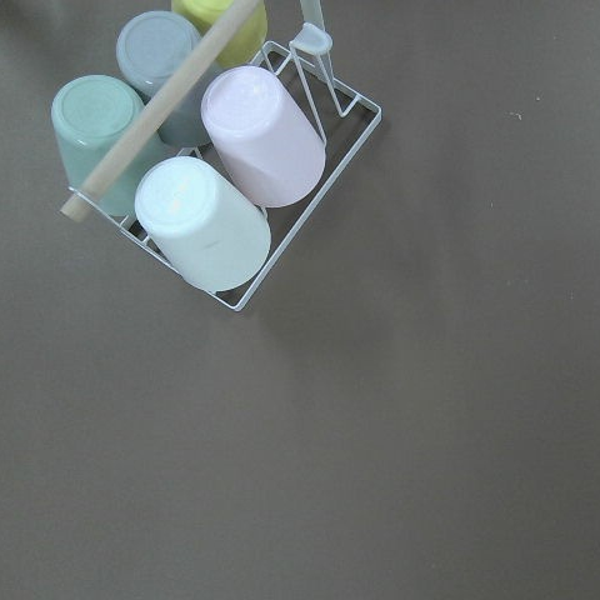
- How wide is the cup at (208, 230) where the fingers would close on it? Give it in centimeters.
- Looks like 6.4 centimeters.
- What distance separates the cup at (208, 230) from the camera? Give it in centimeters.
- It's 36.9 centimeters away.
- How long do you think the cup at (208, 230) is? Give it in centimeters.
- I make the cup at (208, 230) about 10.0 centimeters.
